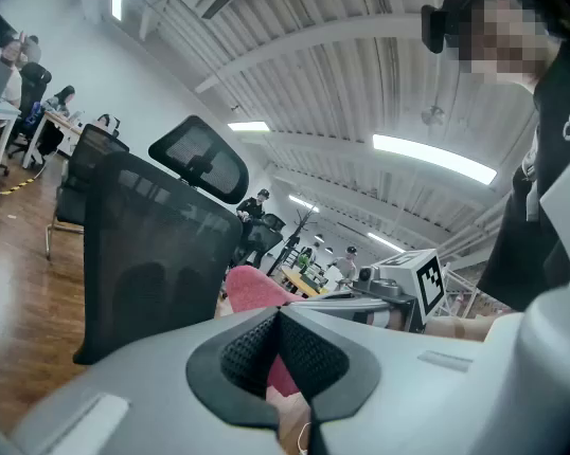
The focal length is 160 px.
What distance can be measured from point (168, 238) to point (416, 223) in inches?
158.76

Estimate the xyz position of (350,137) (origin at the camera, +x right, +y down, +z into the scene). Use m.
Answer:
(1.049, -1.443, 2.300)

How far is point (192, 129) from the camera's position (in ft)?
1.053

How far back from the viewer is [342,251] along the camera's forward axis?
467.2 centimetres

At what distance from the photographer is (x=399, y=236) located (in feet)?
12.745

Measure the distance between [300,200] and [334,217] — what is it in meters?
1.139

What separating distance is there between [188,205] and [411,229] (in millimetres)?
3927

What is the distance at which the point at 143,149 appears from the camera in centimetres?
232.8

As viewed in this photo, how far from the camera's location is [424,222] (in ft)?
9.314

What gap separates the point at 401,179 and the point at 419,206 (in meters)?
0.814

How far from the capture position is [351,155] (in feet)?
7.701

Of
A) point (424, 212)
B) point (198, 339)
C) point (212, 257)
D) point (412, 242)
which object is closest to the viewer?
point (198, 339)

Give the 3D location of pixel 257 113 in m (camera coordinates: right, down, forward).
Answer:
(-0.525, -2.342, 2.874)

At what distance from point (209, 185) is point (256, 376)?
1.564 feet

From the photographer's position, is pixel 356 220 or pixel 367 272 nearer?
pixel 367 272

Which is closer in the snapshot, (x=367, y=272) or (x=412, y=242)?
(x=367, y=272)

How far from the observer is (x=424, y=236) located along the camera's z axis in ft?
9.214

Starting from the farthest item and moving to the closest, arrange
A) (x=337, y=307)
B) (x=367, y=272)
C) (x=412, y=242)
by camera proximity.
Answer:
(x=412, y=242), (x=367, y=272), (x=337, y=307)

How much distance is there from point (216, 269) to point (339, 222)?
455.0 centimetres

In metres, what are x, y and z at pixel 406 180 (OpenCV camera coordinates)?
(2.054, -0.799, 2.335)

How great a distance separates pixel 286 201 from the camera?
502.6cm

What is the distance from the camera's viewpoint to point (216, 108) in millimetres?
3021

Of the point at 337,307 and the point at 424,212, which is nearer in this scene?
the point at 337,307
